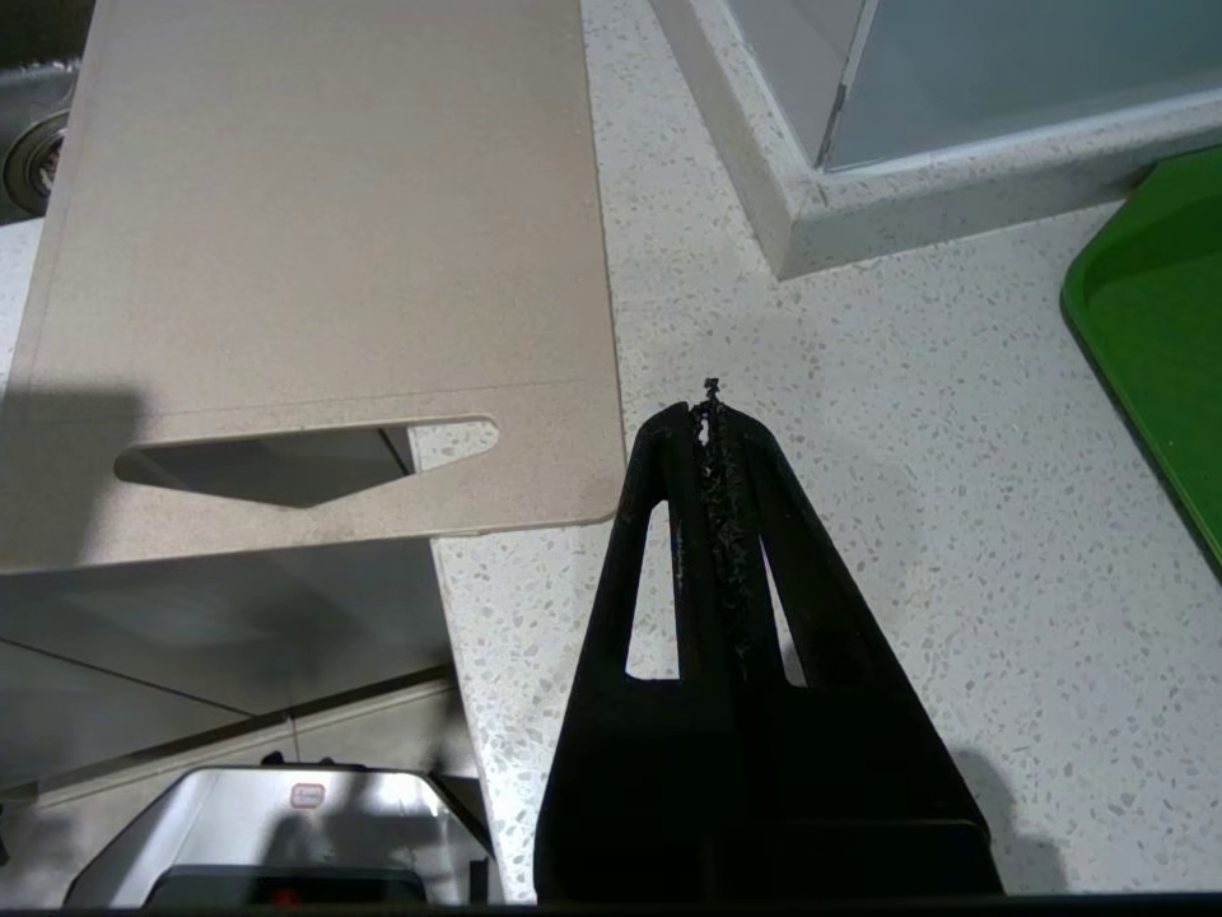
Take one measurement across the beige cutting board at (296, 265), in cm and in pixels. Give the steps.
Real size ≈ 24.0 cm
Edge pixels: (32, 288), (601, 239)
Size in the image = √((601 - 32)² + (288 - 239)²) = 571 px
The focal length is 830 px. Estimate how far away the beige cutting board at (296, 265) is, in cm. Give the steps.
Distance from the camera = focal length · real size / size in the image = 830 · 24.0 / 571 = 34.9 cm
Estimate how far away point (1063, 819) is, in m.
0.276
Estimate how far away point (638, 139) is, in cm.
39.5
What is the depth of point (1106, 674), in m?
0.296
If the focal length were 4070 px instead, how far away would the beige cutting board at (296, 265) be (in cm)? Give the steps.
Distance from the camera = focal length · real size / size in the image = 4070 · 24.0 / 571 = 171.1 cm
